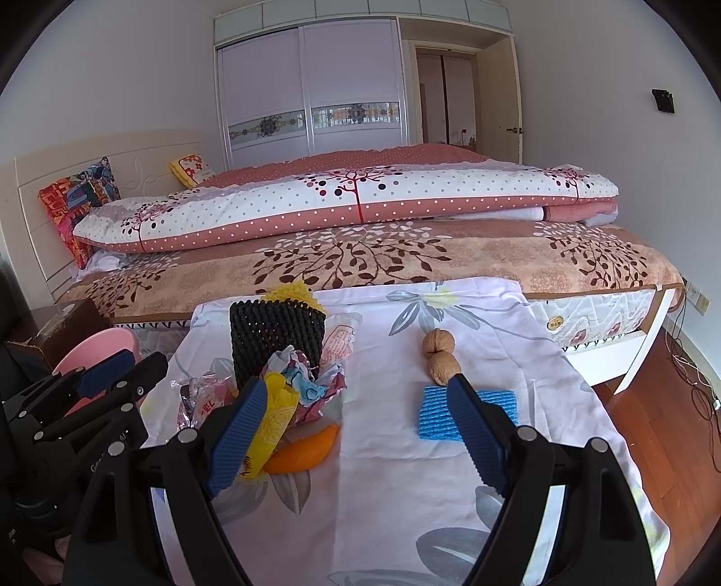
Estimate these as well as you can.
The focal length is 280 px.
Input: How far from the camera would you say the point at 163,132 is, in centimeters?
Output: 116.0 centimeters
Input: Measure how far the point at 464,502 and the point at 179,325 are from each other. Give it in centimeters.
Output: 52.1 centimeters
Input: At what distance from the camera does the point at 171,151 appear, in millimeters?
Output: 1270 millimeters
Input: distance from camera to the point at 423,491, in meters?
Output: 0.171 meters
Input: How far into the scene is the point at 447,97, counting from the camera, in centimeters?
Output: 259.6 centimeters
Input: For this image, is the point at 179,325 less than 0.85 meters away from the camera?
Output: Yes
